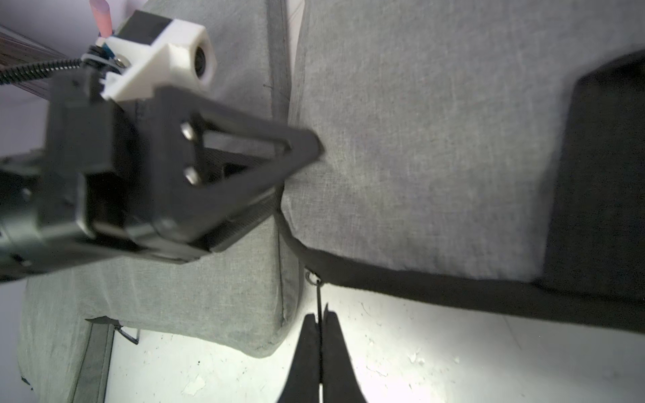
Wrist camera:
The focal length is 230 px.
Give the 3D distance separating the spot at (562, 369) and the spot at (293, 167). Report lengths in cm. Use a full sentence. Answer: In the real scene, the spot at (562, 369) and the spot at (293, 167) are separated by 15.1 cm, point to point.
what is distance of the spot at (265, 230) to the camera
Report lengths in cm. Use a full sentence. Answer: From the lens, the spot at (265, 230) is about 16.1 cm away.
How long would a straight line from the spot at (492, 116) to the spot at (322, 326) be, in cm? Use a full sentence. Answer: In the real scene, the spot at (492, 116) and the spot at (322, 326) are separated by 10.7 cm, point to point.
